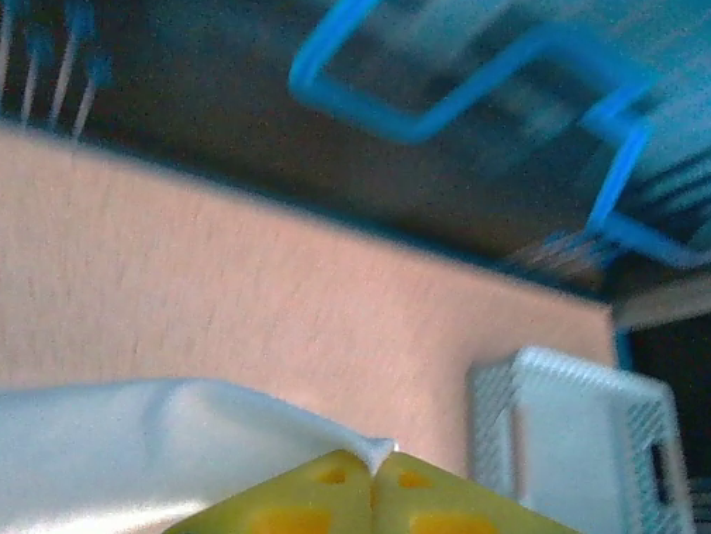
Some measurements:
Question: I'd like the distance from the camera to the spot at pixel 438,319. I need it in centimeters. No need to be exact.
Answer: I'd estimate 61 centimeters.

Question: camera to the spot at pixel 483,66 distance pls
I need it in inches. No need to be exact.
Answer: 15 inches or so.

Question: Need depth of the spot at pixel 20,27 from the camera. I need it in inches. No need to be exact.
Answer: Depth: 14 inches.

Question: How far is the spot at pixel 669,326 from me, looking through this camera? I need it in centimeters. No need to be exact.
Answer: 80 centimeters, roughly.

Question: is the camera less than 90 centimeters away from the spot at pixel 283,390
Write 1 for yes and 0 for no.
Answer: 1

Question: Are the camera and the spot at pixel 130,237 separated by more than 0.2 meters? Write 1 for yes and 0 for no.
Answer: 1

